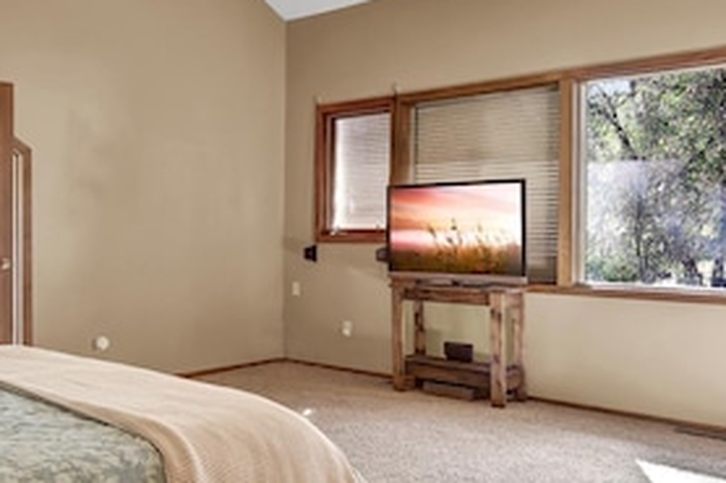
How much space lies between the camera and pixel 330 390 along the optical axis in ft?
18.5

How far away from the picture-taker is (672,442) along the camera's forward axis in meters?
4.50

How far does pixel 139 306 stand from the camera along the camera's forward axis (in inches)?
229

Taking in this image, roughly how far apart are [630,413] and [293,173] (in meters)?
3.26

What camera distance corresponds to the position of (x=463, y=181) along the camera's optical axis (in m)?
5.79

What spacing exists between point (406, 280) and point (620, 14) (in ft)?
7.21

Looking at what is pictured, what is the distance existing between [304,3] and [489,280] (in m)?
2.83

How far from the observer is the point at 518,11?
5569mm

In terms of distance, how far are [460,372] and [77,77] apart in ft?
10.8

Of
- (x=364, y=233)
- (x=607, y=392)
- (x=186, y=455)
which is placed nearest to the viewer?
(x=186, y=455)

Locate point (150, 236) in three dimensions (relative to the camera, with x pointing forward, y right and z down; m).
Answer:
(5.89, -1.59, -0.04)

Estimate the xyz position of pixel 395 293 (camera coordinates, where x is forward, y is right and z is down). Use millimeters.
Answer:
(5780, 211, 371)

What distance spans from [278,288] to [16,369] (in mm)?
4254

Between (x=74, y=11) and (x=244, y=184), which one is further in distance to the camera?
(x=244, y=184)

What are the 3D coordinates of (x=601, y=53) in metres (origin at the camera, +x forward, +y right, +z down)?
(5.23, 1.46, -1.17)

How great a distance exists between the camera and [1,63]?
199 inches

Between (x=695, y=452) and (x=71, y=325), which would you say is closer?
(x=695, y=452)

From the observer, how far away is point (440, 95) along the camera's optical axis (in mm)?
5971

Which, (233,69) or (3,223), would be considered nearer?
(3,223)

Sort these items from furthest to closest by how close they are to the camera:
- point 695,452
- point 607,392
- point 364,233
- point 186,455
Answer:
point 364,233
point 607,392
point 695,452
point 186,455

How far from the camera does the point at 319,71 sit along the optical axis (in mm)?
6674

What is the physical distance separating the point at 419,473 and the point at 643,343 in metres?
1.93

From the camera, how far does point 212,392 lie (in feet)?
7.68
